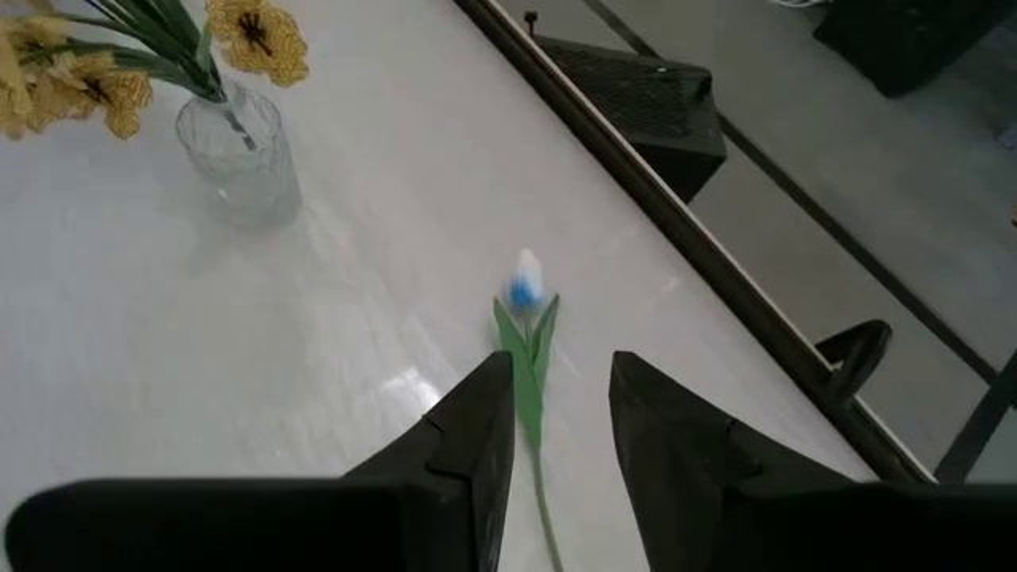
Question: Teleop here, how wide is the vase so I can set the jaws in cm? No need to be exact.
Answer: About 6 centimeters.

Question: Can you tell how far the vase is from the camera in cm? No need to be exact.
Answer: About 32 centimeters.

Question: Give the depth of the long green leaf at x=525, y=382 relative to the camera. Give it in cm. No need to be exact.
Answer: About 37 centimeters.

